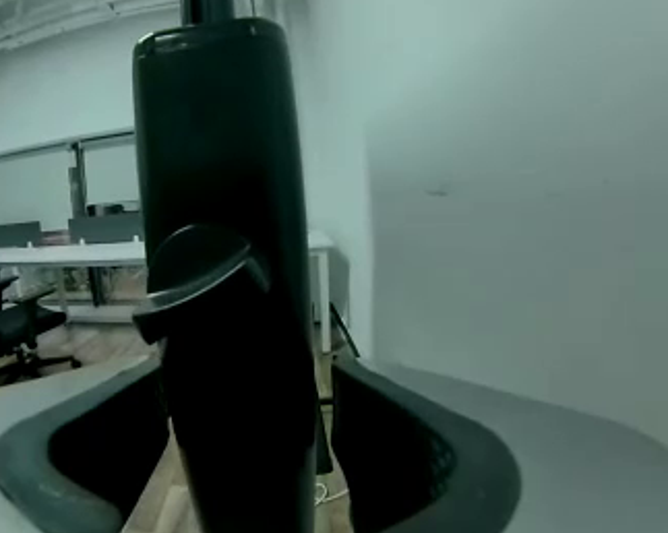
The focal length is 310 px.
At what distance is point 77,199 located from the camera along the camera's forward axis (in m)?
2.24

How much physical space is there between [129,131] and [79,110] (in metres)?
0.60

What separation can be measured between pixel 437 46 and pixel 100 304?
10.734 ft

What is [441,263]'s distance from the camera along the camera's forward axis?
92.1 centimetres

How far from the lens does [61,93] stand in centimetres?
187.3

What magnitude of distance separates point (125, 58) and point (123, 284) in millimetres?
2181

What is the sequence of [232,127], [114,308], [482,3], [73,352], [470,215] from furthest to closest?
[114,308]
[73,352]
[470,215]
[482,3]
[232,127]

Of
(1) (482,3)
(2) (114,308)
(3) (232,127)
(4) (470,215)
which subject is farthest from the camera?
(2) (114,308)

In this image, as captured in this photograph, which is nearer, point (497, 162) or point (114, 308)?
point (497, 162)

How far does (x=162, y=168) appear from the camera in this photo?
63 millimetres

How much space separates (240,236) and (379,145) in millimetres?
1284

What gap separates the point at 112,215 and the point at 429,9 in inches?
106.96

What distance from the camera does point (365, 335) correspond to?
1911 mm

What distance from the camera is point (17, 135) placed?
73.56 inches

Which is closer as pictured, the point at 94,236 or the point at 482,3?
the point at 482,3

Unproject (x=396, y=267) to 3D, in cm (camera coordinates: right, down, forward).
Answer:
(24.4, 0.6, 128.1)

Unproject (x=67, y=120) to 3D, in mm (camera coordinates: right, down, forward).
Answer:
(-2422, -1291, 1970)

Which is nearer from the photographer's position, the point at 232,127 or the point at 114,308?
the point at 232,127

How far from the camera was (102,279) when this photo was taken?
249.9cm

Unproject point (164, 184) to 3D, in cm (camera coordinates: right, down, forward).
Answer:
(-3.9, -1.8, 6.4)

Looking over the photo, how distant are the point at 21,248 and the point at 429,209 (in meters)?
3.33

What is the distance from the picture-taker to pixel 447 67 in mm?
684

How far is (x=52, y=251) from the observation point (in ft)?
6.52
